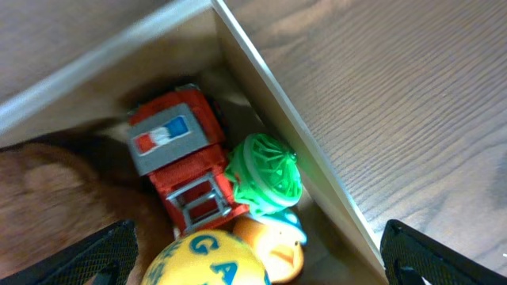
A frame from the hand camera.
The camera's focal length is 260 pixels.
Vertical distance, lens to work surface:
21.1 cm.
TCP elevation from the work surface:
11.6 cm.
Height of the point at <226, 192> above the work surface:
6.3 cm.
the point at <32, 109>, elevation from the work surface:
9.1 cm.
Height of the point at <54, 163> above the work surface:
8.2 cm.
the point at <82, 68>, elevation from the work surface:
9.3 cm.
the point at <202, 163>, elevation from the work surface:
6.6 cm.
